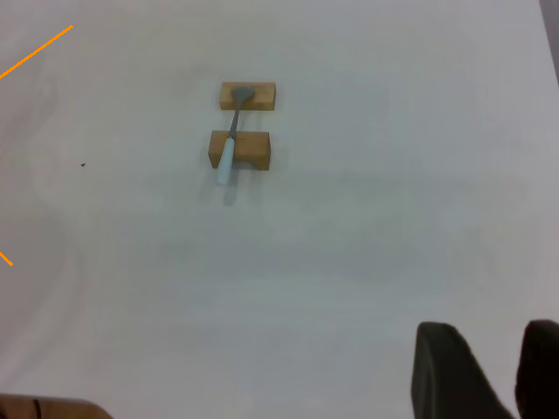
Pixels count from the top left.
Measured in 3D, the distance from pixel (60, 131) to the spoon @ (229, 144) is 20.6 cm.
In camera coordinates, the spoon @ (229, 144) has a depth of 53.3 cm.
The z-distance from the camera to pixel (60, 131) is 59.8 cm.
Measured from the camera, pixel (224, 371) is 45.9 cm away.
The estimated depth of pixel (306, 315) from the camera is 47.8 cm.
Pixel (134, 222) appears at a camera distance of 53.7 cm.
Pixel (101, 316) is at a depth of 49.1 cm.
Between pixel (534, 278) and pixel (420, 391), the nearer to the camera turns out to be pixel (420, 391).
